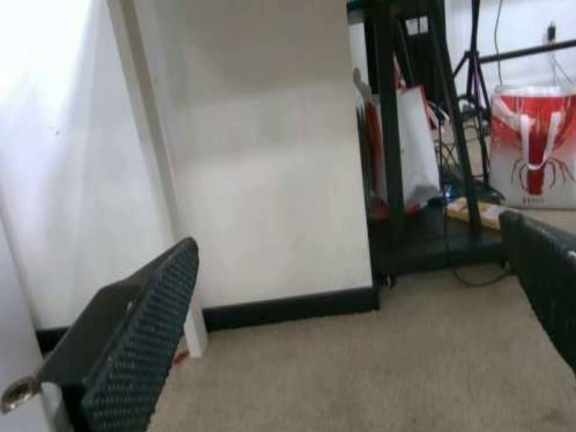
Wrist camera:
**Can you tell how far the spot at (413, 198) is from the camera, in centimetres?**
That's 109.9 centimetres.

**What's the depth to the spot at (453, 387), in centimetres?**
About 69.6 centimetres from the camera.

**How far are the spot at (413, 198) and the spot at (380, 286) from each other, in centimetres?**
It's about 22.6 centimetres.

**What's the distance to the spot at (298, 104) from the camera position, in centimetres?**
The camera is 85.8 centimetres from the spot at (298, 104).

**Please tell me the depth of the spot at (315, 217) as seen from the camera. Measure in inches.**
Estimated at 36.3 inches.

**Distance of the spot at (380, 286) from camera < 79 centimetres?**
no

